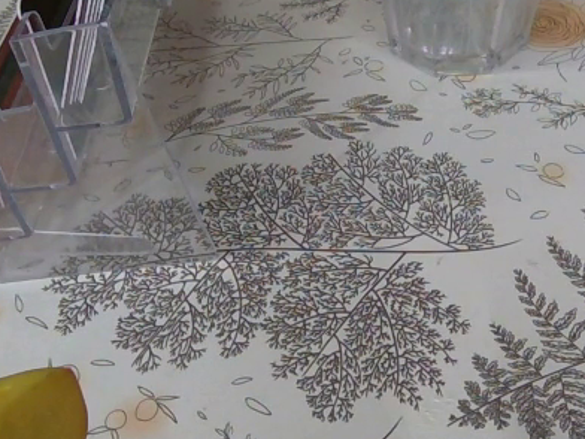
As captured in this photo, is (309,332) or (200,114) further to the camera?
(200,114)

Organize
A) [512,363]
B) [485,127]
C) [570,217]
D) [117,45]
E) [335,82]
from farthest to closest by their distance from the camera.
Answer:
1. [335,82]
2. [485,127]
3. [570,217]
4. [512,363]
5. [117,45]

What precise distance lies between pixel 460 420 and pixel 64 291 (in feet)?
0.454

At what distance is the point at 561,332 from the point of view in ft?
0.563

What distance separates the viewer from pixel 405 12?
23.7 centimetres

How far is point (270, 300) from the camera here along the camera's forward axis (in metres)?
0.197

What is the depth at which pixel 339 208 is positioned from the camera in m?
0.214

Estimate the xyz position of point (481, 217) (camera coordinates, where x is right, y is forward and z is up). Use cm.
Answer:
(6.7, 20.1, 0.1)

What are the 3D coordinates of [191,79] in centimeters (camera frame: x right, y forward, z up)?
(-4.6, 27.3, 6.5)

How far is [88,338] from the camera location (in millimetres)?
201

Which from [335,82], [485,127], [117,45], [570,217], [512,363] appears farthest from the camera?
[335,82]

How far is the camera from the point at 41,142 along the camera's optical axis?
0.176m

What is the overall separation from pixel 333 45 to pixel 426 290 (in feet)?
0.450

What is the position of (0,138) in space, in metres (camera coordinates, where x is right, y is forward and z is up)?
(-0.081, 0.173, 0.023)

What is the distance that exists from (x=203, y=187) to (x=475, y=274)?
4.25 inches

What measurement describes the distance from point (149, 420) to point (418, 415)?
78 mm

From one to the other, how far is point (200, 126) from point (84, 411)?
0.543 ft

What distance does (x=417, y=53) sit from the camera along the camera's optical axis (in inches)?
9.82

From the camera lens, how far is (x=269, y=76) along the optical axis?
26.6cm

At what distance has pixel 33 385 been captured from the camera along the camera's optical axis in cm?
9.0

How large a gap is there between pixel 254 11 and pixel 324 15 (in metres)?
0.038

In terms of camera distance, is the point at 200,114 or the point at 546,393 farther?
the point at 200,114

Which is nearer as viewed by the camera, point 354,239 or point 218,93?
point 354,239
